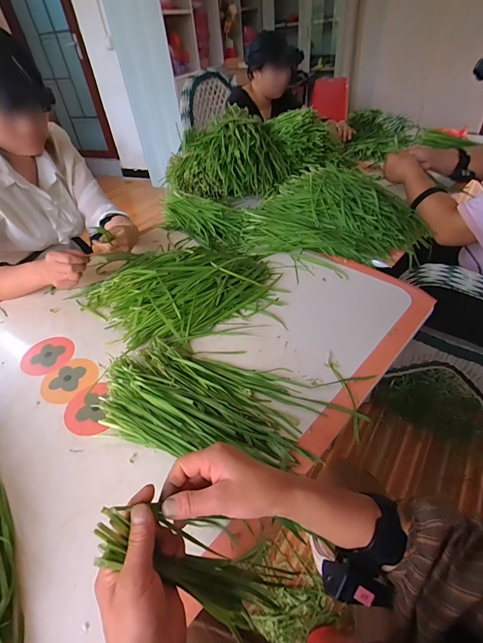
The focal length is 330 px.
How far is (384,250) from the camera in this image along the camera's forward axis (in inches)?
30.67

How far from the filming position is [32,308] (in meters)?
0.74

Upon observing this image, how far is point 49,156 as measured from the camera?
87.5 centimetres

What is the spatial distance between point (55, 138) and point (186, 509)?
3.295ft

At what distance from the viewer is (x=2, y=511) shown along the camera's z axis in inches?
16.22

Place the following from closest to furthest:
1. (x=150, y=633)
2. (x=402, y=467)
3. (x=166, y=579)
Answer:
(x=150, y=633)
(x=166, y=579)
(x=402, y=467)

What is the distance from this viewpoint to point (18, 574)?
1.197ft

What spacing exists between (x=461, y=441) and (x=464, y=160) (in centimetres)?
95.1

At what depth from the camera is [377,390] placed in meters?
1.32

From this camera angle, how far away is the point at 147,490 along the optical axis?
302 millimetres

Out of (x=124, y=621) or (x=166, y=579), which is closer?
(x=124, y=621)

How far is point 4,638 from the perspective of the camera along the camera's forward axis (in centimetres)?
32.2

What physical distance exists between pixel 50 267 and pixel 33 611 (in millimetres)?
560

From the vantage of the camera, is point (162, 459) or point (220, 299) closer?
point (162, 459)

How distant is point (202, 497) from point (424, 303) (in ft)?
1.84

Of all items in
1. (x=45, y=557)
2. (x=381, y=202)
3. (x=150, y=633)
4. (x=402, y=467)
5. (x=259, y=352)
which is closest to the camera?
(x=150, y=633)

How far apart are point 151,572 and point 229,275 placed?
1.707ft

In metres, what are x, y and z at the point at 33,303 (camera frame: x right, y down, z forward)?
(-0.474, -0.042, 0.750)

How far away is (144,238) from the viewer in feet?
2.99

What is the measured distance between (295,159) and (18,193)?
79.1cm

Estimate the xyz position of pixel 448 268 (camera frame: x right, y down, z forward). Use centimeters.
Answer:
(54.5, -14.1, 86.5)

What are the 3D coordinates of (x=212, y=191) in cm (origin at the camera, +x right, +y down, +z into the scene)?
(-9.2, -40.9, 103.5)
